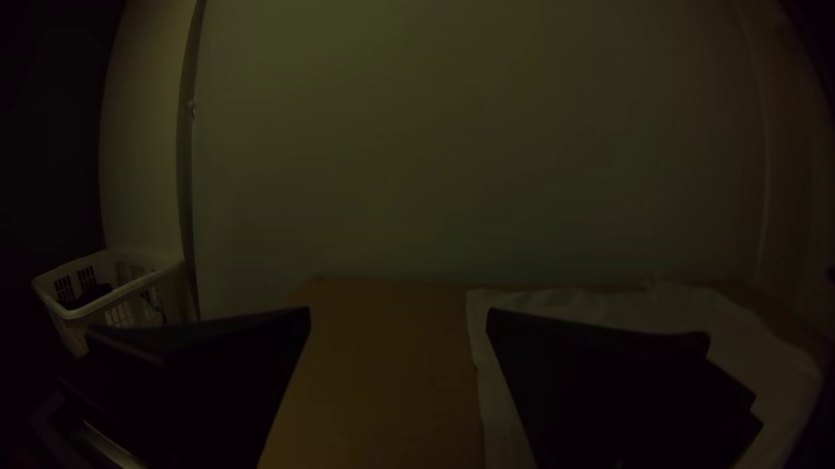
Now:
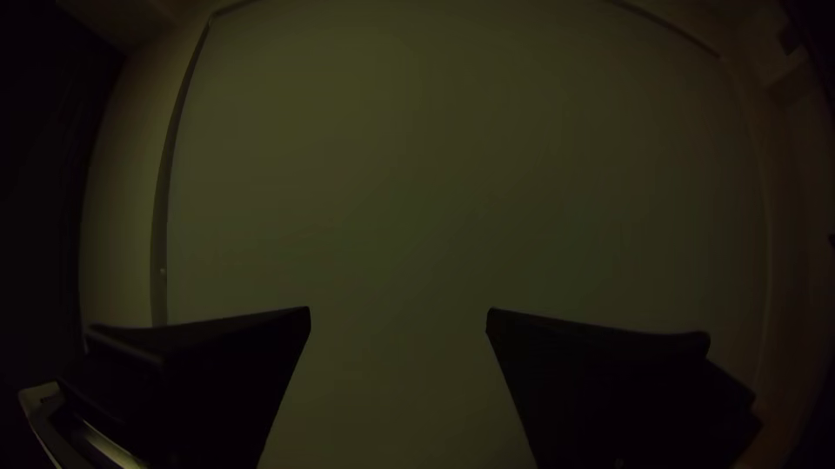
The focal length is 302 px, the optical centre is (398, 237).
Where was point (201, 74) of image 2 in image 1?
out of view
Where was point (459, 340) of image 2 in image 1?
[465, 107]
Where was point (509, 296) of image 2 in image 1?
[507, 74]
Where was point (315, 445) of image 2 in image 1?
[327, 228]
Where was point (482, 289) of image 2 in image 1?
[483, 66]
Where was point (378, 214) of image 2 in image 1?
[394, 12]
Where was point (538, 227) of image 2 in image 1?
[530, 27]
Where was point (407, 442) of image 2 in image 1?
[418, 213]
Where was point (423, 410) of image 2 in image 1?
[433, 175]
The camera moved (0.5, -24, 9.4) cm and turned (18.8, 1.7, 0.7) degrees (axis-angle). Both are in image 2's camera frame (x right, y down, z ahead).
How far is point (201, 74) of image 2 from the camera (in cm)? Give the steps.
In image 1: out of view, so can't triangulate
Depth by eye: about 61.2 cm
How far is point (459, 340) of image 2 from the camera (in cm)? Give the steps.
In image 1: (465, 107)
Lens distortion: too large to triangulate
Depth by eye: about 47.8 cm
